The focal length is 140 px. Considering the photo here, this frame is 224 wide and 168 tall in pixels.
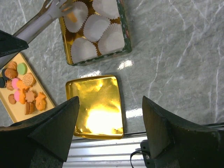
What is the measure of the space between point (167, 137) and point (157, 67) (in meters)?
0.28

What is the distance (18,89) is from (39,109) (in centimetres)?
13.9

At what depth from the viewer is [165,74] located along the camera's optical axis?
326 millimetres

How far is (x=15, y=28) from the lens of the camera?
20.35 inches

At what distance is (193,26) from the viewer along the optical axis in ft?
0.97

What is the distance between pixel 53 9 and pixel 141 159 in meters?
0.43

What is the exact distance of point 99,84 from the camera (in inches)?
15.45

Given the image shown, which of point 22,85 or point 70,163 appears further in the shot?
point 22,85

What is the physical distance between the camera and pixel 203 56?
293mm

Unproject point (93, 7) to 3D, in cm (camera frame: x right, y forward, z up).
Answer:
(-5.6, 35.7, 19.7)

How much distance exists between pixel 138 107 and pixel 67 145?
26.2 centimetres

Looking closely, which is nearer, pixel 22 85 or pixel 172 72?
pixel 172 72

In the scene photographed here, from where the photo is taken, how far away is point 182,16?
0.997 feet

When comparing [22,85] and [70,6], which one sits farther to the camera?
[22,85]

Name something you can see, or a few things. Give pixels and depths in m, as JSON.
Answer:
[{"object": "gold lid", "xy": [94, 108], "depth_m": 0.405}]

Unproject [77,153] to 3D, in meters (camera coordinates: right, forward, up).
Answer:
(-0.122, 0.444, -0.228)

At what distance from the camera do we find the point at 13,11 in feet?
1.69

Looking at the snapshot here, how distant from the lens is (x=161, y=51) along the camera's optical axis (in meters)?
0.33
